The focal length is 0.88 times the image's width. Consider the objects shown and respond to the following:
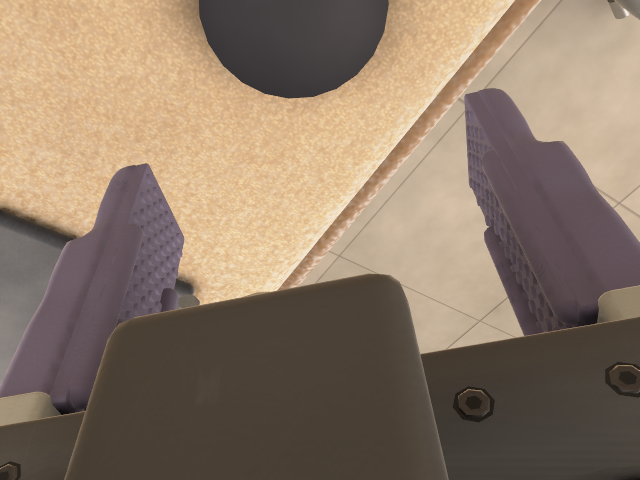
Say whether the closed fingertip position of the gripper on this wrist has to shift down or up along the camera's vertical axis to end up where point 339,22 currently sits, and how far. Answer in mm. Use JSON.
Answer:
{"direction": "up", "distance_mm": 75}

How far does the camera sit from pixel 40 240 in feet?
1.150

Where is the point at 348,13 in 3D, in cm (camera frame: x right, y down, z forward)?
(1.2, -9.8, 24.3)

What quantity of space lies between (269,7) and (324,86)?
0.152ft

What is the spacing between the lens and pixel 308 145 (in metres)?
0.328

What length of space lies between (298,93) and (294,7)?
4.3 centimetres

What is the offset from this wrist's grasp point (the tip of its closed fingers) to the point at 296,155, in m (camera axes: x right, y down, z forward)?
(-0.012, -0.031, 0.175)

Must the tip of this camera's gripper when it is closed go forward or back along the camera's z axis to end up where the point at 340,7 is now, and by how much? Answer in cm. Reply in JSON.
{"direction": "forward", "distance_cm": 8.4}

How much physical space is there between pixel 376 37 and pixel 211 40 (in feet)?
0.246

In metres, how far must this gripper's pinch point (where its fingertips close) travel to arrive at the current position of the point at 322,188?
0.192

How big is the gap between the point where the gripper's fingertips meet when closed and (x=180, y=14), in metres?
0.166

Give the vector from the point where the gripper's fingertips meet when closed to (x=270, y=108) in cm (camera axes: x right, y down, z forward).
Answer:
(-2.5, -5.4, 15.5)

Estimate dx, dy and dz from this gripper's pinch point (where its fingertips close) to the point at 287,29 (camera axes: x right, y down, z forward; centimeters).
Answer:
(-1.2, -7.2, 8.8)

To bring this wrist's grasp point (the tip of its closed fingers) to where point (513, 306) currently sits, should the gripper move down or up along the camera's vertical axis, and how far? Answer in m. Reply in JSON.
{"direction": "down", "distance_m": 0.033}

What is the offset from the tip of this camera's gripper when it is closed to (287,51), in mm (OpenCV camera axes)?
(-13, -65, 95)

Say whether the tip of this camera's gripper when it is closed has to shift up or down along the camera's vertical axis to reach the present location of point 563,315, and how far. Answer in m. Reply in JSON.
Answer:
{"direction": "down", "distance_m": 0.031}

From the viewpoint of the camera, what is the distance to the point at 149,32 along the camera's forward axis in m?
0.283

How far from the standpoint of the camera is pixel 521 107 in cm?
109.5

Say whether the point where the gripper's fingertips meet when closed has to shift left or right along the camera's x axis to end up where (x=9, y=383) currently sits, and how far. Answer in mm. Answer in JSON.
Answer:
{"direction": "left", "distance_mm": 53}

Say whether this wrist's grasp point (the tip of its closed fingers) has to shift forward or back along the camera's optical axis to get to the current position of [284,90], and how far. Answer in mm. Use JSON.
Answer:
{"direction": "forward", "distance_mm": 113}
